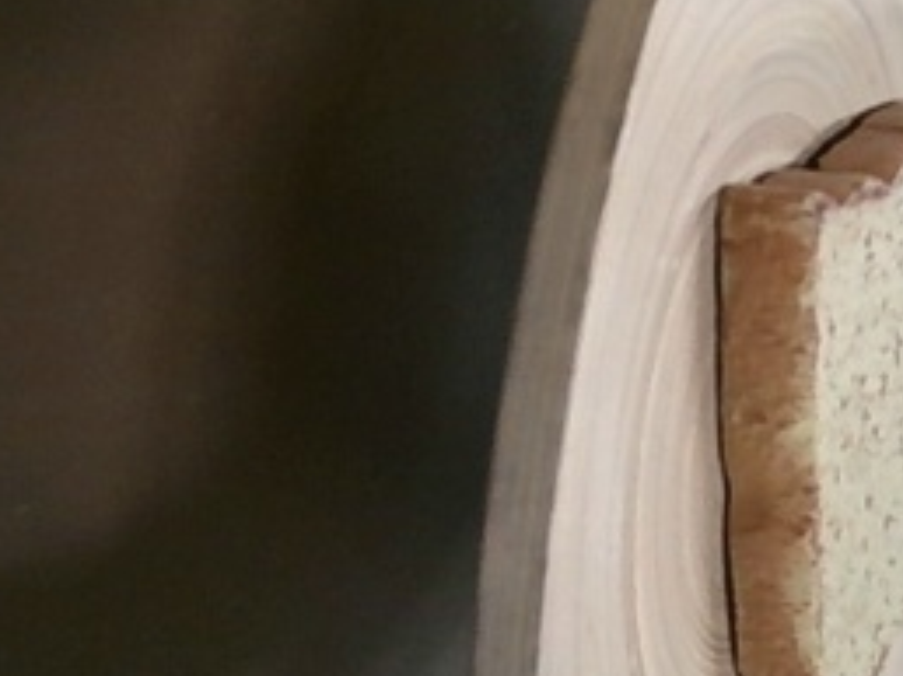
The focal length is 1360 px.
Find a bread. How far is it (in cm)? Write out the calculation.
Position in the image: (883, 418)
Edge pixels: (882, 106), (882, 674)
Size in the image = 674 − 106 = 568 px
Actual size ≈ 10.0 cm
Distance = focal length × actual size ÷ size in the image = 1360 × 10.0 ÷ 568 = 23.9 cm
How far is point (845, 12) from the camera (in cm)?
22.5
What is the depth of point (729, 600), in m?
0.215
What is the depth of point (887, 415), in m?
0.228
